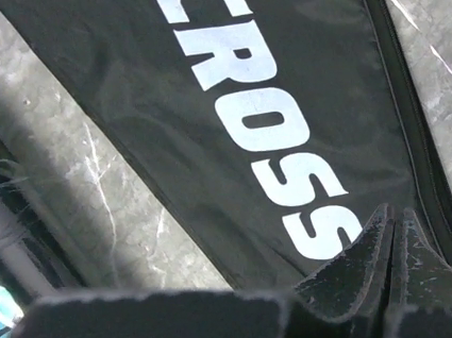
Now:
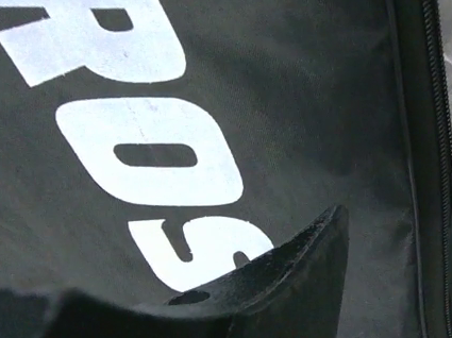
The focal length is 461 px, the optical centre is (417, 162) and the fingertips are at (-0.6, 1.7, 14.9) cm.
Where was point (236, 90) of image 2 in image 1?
[304, 80]
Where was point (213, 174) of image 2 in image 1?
[293, 127]
